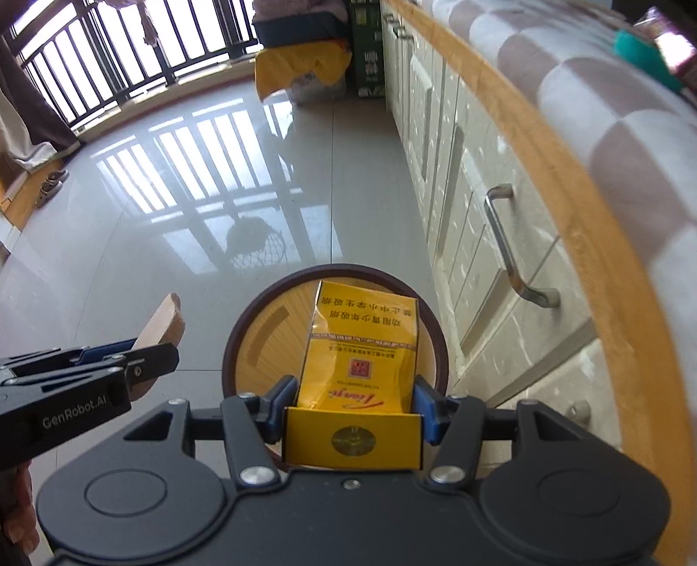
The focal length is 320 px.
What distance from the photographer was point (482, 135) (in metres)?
0.249

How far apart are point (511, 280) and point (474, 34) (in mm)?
152

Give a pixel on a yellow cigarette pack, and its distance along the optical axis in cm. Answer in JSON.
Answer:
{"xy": [362, 348], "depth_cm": 13.0}

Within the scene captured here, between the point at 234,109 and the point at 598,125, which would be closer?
the point at 598,125

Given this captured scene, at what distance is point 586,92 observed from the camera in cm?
7.3

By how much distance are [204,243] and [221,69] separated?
1.244 meters

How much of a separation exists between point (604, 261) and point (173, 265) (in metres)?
0.890

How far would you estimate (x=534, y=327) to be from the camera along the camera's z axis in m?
0.202

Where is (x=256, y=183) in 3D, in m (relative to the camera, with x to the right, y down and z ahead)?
(-0.299, -0.352, 0.886)

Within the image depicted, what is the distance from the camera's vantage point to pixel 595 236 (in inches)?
3.44

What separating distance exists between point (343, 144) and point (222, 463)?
3.039 feet

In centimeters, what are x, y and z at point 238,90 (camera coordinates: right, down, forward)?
(-59.6, -106.7, 130.0)

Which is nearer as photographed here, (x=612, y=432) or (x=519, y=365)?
(x=612, y=432)

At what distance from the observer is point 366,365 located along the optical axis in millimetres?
126

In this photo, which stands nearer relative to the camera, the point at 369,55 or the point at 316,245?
the point at 316,245

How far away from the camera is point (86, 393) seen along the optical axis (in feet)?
0.255

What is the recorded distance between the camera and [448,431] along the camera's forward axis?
2.91 inches

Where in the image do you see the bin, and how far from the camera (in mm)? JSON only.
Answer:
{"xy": [244, 322], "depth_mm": 361}

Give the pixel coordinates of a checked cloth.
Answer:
(610, 100)

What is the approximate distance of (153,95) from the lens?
1.316m
